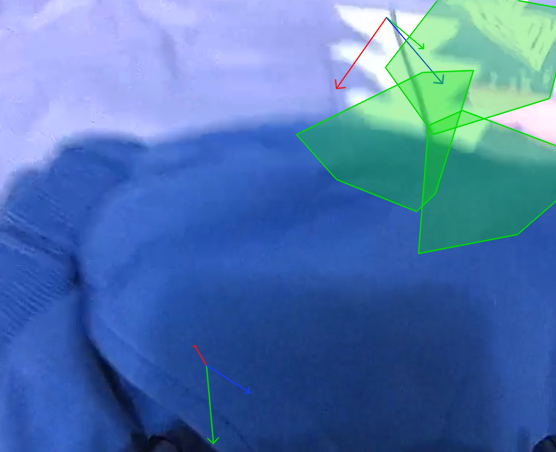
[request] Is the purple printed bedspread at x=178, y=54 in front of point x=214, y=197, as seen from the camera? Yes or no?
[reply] no
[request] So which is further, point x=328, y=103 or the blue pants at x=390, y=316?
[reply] point x=328, y=103
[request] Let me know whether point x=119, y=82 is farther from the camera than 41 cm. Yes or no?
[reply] no
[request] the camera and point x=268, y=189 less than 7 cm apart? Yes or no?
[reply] no
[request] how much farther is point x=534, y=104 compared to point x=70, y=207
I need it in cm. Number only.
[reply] 11.3
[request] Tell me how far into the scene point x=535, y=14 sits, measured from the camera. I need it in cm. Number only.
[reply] 31.5
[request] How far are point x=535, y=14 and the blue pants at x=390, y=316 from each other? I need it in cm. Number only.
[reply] 34.7
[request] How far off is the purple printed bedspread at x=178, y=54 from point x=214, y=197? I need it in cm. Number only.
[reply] 16.8
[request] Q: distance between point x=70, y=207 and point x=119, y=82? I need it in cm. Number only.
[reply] 14.4
